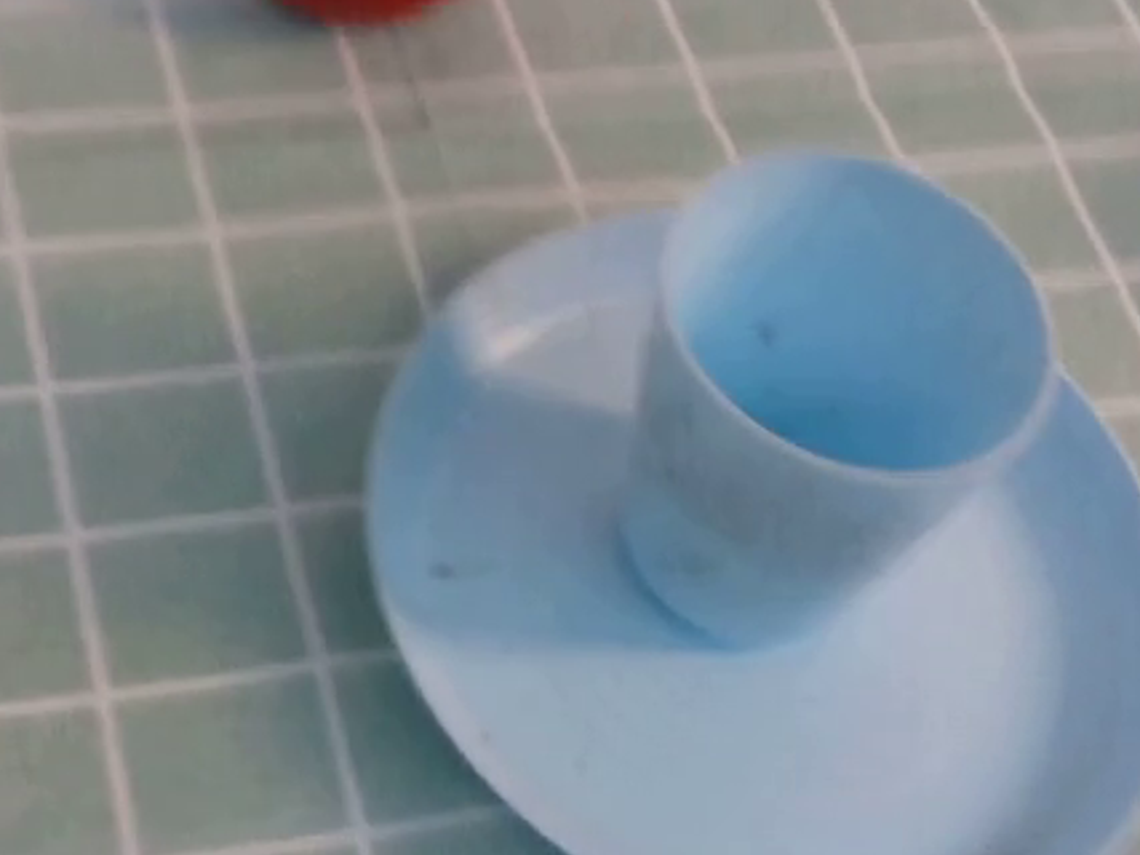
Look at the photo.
Pulling the cup toward the side edge of the photo it's closest to: right or left?
Right
Sorting the image centre and the cup by x descending, which comes first, the object or the centre?
The object
